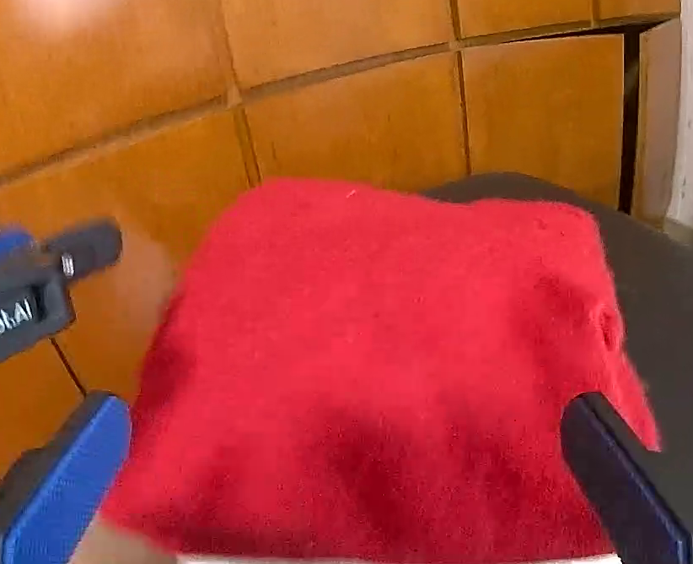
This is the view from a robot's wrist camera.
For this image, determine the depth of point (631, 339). Approx. 42.3 centimeters
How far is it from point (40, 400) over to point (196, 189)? Approx. 44.5 centimeters
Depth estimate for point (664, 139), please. Approx. 114.1 centimeters
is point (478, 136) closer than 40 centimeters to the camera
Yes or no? No
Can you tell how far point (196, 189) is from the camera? Approx. 73.1 centimeters
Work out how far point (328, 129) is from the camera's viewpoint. Approx. 77.4 centimeters
